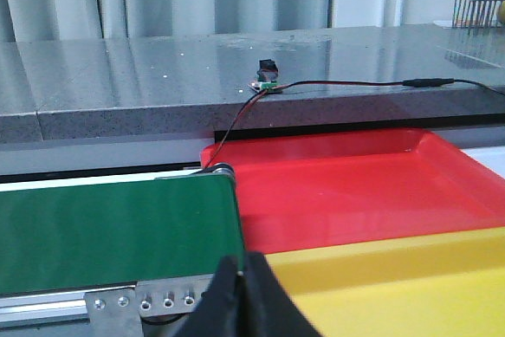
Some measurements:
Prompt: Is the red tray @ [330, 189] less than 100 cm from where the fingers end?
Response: yep

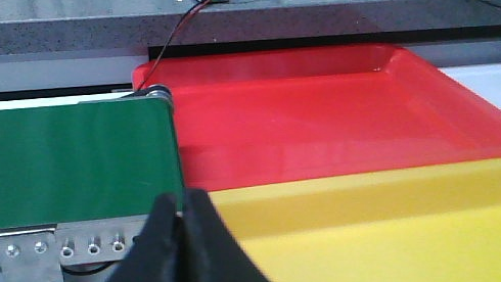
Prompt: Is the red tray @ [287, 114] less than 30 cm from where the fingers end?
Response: nope

